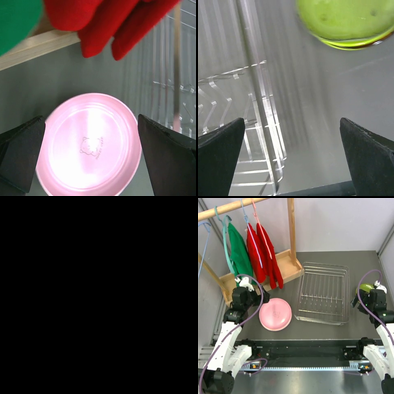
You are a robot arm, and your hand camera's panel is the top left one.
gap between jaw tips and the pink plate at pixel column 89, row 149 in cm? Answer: approx. 17.2 cm
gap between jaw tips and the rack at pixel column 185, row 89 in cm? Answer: approx. 39.2 cm
